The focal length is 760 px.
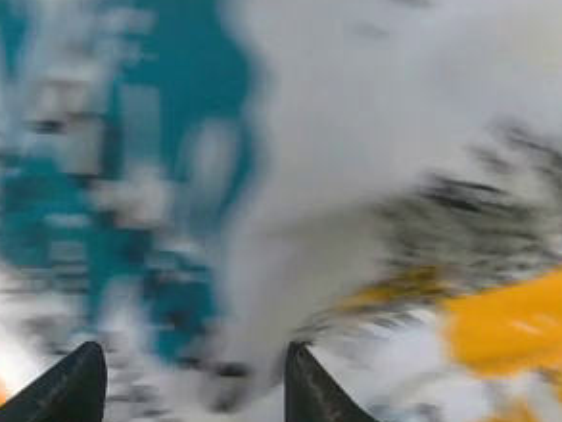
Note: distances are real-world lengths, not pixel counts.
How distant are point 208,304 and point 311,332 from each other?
0.02 meters

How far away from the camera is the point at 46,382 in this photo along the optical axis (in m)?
0.12

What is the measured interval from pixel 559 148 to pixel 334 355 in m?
0.06

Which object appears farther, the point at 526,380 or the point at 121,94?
the point at 526,380

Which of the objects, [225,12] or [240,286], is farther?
[240,286]

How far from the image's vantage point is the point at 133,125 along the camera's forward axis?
146 millimetres

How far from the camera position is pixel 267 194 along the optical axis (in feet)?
0.51

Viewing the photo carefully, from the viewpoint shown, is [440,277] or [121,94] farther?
[440,277]

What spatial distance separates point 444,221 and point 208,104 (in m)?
0.06

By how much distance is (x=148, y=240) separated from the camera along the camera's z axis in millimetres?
156

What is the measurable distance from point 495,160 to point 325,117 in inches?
1.42

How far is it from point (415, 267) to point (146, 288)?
58mm

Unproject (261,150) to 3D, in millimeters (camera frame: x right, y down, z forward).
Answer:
(-4, -12, 151)

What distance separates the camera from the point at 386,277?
0.540ft

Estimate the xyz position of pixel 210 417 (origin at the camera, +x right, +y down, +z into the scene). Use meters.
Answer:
(-0.017, 0.049, 0.176)

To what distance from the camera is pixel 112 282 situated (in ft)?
0.52

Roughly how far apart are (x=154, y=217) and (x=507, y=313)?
0.08 m

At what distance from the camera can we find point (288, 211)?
15.6 centimetres

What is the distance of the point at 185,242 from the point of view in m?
0.16

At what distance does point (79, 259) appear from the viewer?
15.6cm

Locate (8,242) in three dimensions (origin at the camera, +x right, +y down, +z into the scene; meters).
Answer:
(-0.057, 0.007, 0.153)
